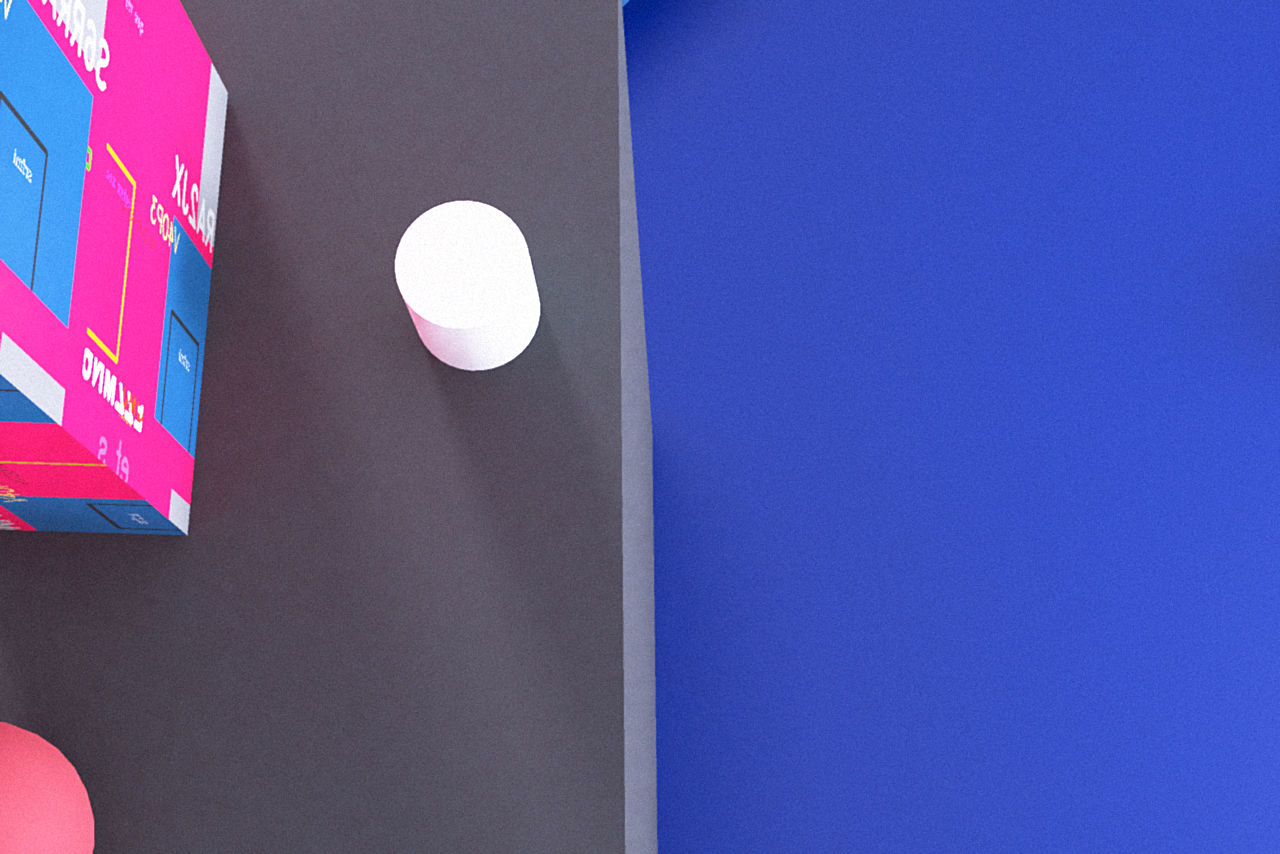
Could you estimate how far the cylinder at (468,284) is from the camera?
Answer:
Roughly 369mm.
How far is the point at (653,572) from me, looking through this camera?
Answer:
Roughly 767mm.
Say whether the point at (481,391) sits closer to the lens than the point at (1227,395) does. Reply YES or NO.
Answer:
YES.
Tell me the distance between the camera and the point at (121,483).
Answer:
Roughly 345mm.
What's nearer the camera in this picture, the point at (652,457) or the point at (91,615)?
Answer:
The point at (91,615).
